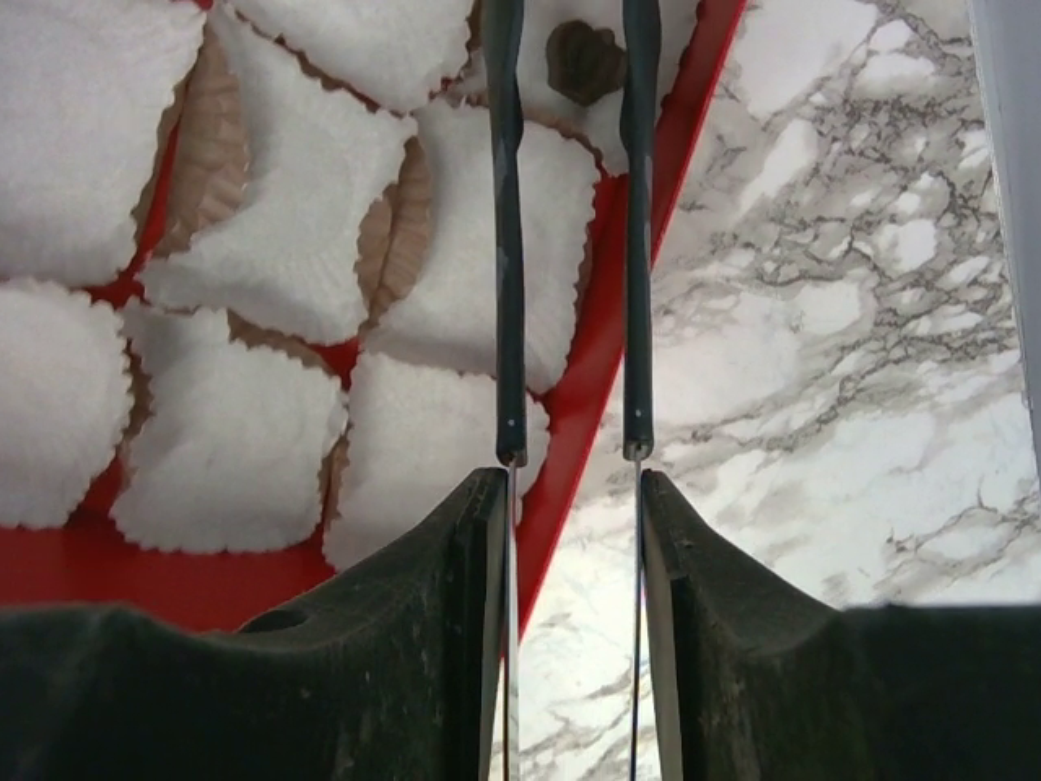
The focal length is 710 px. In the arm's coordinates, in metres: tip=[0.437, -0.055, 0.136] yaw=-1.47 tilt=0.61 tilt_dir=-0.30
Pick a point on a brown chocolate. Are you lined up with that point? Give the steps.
Brown chocolate: at (586, 62)
Going straight down, the gripper lands at: (503, 355)
Gap right in the image ~ 0.030 m
Gap up in the image ~ 0.094 m
Image right, in the arm's axes = (cos(yaw), sin(yaw)) = (cos(-1.47), sin(-1.47)) = (0.101, -0.995)
Image up, in the arm's axes = (-sin(yaw), cos(yaw)) = (0.995, 0.101)
Move = gap right * image right + gap up * image up = 0.030 * (0.101, -0.995) + 0.094 * (0.995, 0.101) = (0.097, -0.020) m
New position = tip + move = (0.437, -0.055) + (0.097, -0.020) = (0.534, -0.075) m
Distance to move = sqrt(0.097**2 + (-0.020)**2) = 0.099 m
Lined up (within 0.02 m)? 0.099 >= 0.02, so no
